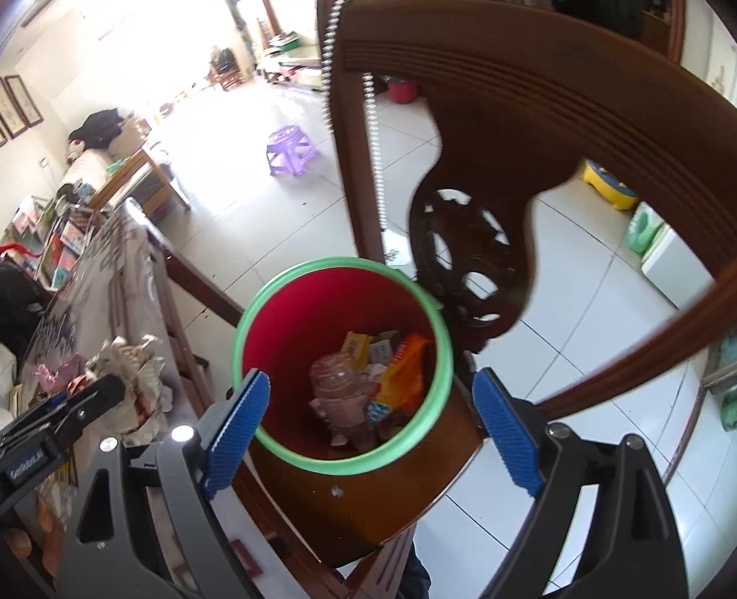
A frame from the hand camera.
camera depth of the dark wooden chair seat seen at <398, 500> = 41.0 centimeters.
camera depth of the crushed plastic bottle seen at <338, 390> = 34.0 centimeters.
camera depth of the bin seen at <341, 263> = 35.4 centimeters.
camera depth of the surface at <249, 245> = 137.3 centimeters.
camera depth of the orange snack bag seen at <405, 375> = 33.8 centimeters.
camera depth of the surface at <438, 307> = 32.5 centimeters.
